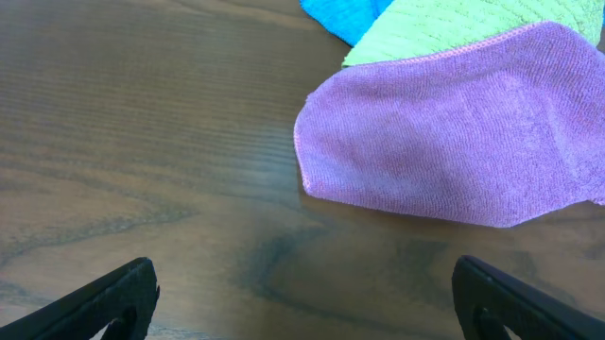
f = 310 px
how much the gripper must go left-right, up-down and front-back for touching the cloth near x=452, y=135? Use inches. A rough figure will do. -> 4 inches to the right, 0 inches up and 5 inches forward
